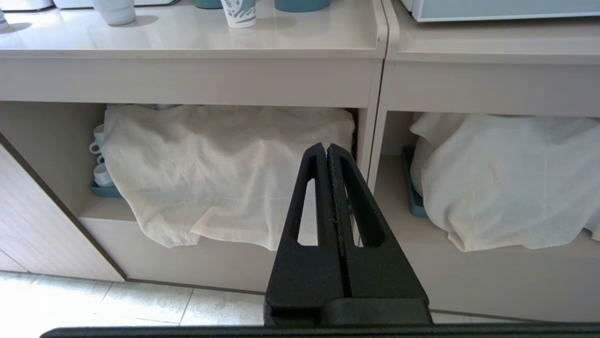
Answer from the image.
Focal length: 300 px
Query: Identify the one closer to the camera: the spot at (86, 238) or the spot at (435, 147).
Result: the spot at (435, 147)
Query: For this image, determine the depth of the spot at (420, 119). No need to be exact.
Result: 73 cm
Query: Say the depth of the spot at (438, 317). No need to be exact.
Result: 100 cm
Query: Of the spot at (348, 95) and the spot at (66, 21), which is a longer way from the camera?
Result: the spot at (66, 21)
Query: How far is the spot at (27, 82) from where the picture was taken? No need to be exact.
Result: 58 cm
